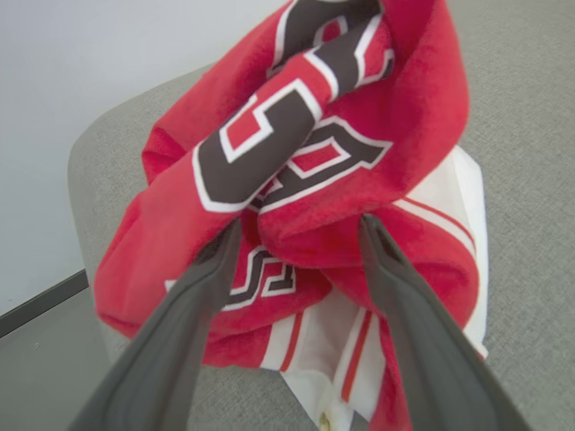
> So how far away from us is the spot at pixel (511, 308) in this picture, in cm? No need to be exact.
15 centimeters
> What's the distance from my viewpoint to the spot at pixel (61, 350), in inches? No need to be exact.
19 inches
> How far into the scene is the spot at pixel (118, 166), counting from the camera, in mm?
203 millimeters
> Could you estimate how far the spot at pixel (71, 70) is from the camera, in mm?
351 millimeters
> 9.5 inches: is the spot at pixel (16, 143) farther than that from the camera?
Yes
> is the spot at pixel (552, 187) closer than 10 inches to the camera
Yes
